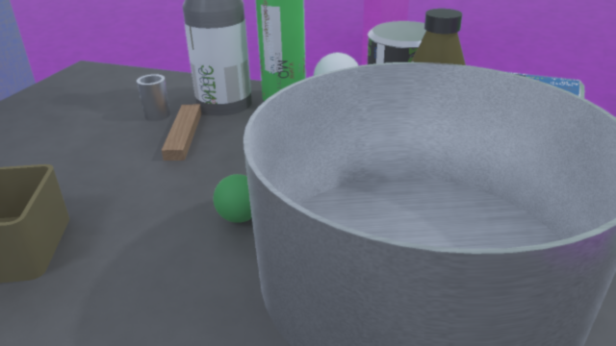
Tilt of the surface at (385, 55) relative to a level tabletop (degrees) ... 90
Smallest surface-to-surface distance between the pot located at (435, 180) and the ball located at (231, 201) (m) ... 0.016
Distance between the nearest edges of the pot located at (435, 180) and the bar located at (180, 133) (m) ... 0.145
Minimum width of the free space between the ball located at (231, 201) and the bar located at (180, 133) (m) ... 0.099
